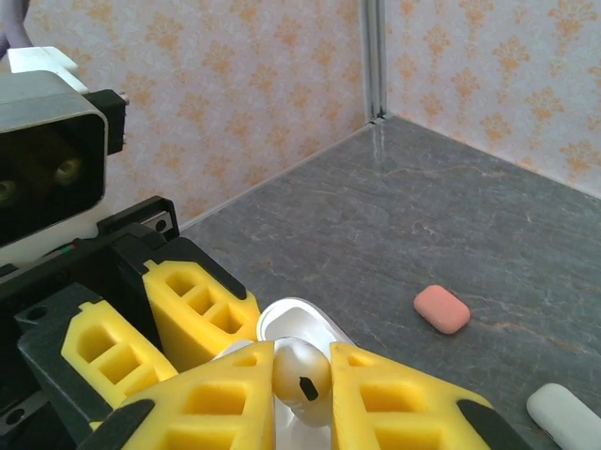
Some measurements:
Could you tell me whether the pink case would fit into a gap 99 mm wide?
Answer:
yes
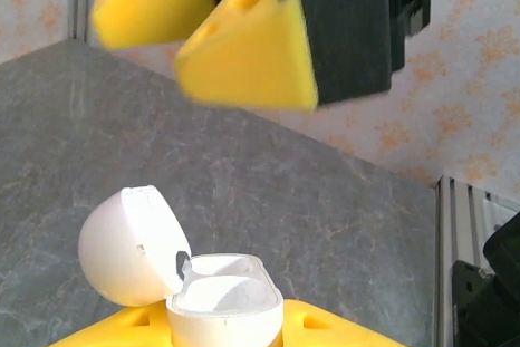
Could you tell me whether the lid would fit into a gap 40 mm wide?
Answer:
yes
